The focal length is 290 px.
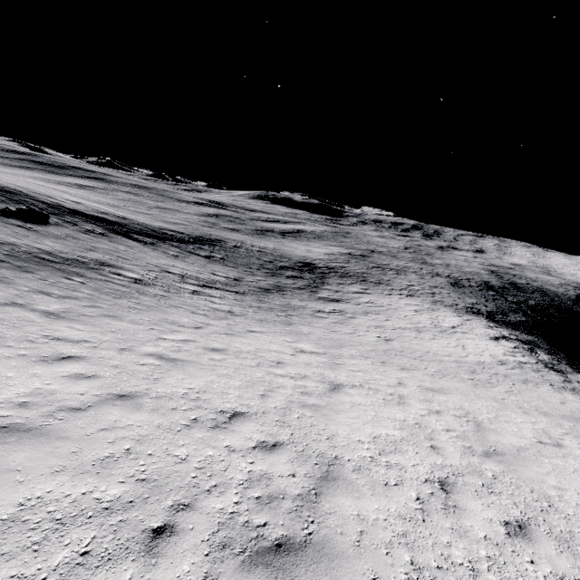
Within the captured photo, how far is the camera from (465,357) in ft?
53.9

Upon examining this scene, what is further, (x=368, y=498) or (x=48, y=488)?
(x=368, y=498)

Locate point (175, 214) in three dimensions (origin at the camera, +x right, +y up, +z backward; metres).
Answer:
(-21.26, 14.03, -53.78)

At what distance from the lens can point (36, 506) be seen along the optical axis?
3.13 meters

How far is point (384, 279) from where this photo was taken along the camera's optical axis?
39312mm

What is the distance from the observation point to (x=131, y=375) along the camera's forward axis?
6.62 meters

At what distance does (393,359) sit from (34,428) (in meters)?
13.3

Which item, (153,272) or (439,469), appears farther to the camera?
(153,272)

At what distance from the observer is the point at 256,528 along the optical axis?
3.56 m

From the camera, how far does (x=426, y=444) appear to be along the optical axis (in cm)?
669

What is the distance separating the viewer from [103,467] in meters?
3.88

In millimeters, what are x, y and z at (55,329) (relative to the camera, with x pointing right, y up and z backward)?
(-6440, -1084, -7973)

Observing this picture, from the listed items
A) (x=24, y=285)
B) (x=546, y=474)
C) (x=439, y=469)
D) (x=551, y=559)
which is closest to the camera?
(x=551, y=559)

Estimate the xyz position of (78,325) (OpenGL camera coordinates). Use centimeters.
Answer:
(-636, -108, -872)

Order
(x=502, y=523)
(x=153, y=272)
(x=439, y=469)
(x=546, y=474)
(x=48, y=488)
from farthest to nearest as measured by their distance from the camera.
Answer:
(x=153, y=272) > (x=546, y=474) > (x=439, y=469) > (x=502, y=523) > (x=48, y=488)

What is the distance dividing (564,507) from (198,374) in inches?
315

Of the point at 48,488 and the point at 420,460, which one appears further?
the point at 420,460

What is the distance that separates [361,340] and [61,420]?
1453 cm

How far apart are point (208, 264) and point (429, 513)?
2612 centimetres

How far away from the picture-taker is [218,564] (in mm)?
3027

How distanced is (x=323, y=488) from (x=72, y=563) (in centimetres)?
324

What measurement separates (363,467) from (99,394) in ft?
16.9

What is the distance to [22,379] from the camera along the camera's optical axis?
538 centimetres
